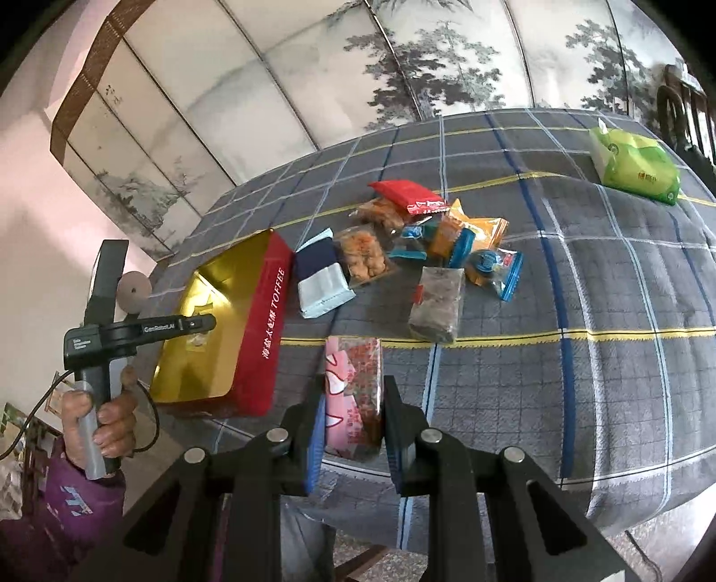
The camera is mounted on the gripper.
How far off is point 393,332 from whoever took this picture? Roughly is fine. around 0.24 m
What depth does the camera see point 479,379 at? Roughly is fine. around 0.18 m
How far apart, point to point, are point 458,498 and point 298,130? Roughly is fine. around 1.31 m
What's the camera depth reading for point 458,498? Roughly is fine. around 0.05 m
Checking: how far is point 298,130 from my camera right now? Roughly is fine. around 1.02 m
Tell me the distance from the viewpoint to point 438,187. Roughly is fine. around 0.33 m
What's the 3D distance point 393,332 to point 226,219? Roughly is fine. around 0.60 m
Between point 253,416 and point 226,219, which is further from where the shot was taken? point 226,219
